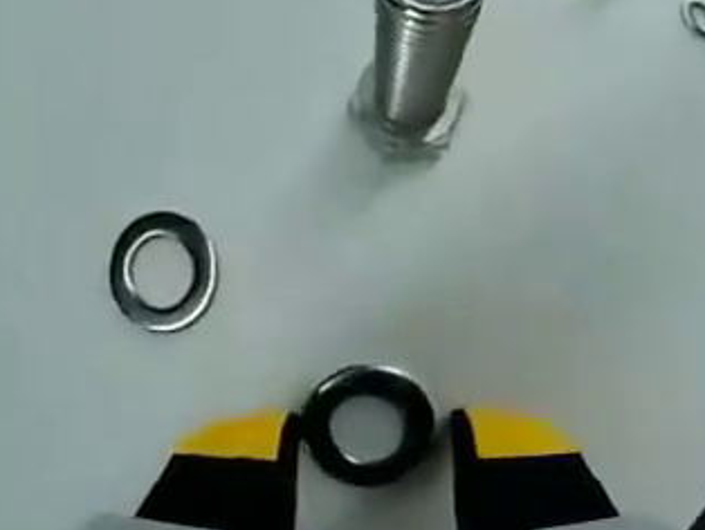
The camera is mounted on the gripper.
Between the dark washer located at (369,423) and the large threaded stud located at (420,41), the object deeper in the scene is the dark washer.
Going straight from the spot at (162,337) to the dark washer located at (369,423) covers 6.5 centimetres.
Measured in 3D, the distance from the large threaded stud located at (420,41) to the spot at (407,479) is 11.5 centimetres.
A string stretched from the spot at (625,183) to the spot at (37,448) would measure 21.9 centimetres.
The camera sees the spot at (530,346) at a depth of 13.0 centimetres.
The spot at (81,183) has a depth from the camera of 13.9 centimetres.
